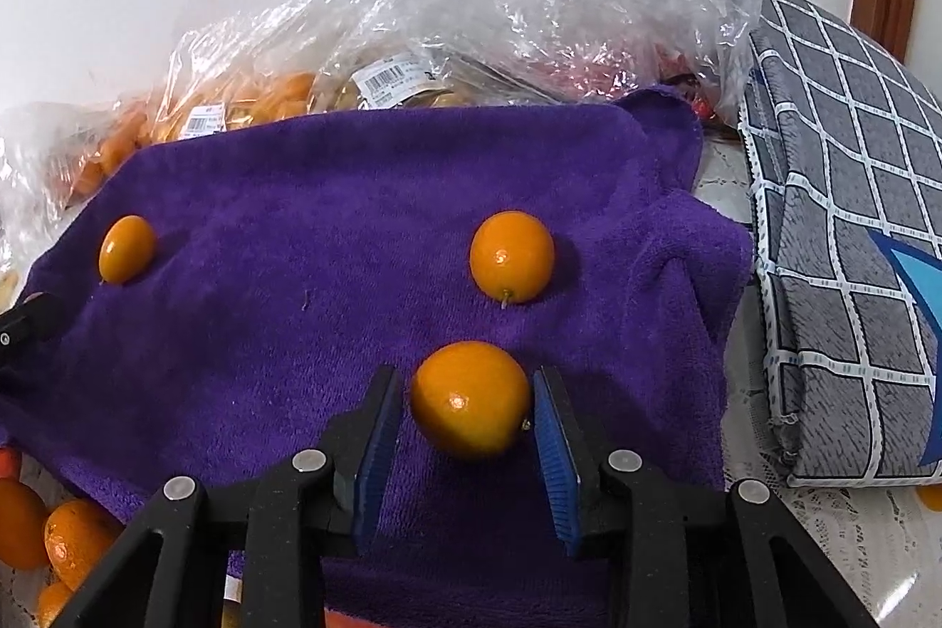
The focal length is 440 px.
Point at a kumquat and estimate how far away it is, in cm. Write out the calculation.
Location: (471, 398)
Edge pixels: (413, 376), (524, 421)
Apparent size = sqrt((524 - 413)**2 + (421 - 376)**2) = 120 px
Real size ~ 3.2 cm
Distance from the camera = focal length * real size / apparent size = 440 * 3.2 / 120 = 11.7 cm
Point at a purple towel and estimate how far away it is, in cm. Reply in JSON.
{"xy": [316, 209], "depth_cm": 21.9}
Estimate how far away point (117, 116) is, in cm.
29.9
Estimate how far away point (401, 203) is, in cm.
21.4
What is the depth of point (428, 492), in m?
0.118
